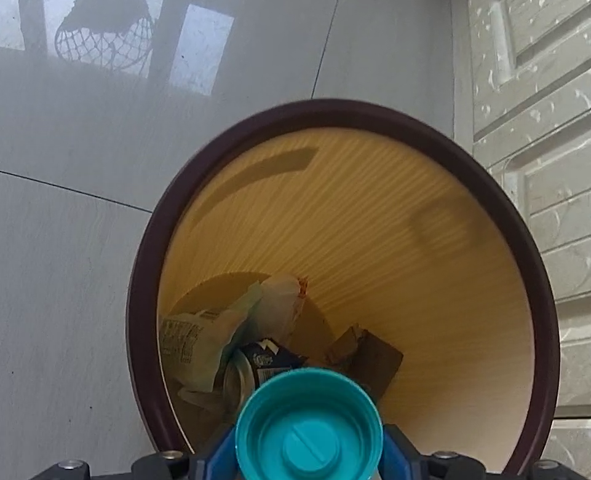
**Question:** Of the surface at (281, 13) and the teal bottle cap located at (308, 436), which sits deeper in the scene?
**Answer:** the surface at (281, 13)

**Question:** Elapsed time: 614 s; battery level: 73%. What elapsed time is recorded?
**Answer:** The recorded elapsed time is 614 s.

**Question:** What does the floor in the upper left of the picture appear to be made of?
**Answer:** The floor appears to be made of glossy tiles.

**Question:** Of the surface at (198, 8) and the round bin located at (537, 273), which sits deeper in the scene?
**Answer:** the surface at (198, 8)

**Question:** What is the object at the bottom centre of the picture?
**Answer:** A round teal cap

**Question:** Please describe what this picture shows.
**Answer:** The picture shows a top-down view of a round bin with a dark rim and a yellowish interior holding some discarded wrappers, with a teal cap in the foreground.

